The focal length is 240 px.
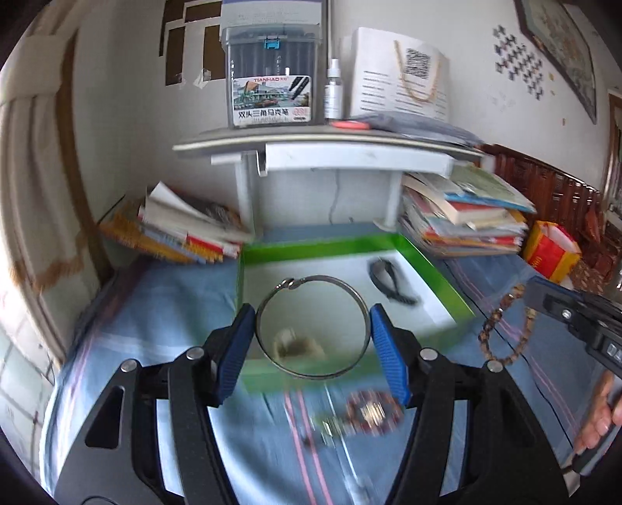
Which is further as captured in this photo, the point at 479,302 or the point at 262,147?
the point at 479,302

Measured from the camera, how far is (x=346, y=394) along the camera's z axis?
0.230 m

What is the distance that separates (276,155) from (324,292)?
21.5cm

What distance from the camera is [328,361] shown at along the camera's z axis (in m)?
0.201

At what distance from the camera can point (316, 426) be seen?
0.197 meters

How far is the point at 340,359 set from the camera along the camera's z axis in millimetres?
203

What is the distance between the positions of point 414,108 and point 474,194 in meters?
0.202

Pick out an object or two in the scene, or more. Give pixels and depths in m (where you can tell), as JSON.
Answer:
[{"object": "white shelf", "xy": [331, 140], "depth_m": 0.246}, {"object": "paper bag", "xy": [404, 74], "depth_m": 0.340}, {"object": "dark band", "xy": [389, 282]}, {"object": "marker case", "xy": [272, 78], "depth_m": 0.297}, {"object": "green box", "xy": [428, 264], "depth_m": 0.328}, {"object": "silver bangle", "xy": [311, 375]}]

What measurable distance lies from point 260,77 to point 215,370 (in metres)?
0.377

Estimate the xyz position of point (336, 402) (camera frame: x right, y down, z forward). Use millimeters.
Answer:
(29, 171, 221)

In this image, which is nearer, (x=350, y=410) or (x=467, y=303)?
(x=350, y=410)

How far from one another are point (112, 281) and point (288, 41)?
20.38 inches

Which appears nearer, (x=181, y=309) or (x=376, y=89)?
(x=181, y=309)

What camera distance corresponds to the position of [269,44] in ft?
0.858

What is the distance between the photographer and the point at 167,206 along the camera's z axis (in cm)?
34.9

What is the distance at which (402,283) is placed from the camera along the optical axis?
379 millimetres

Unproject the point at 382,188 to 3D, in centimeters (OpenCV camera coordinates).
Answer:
(18.6, -15.0, 58.6)

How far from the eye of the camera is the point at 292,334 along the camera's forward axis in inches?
10.10
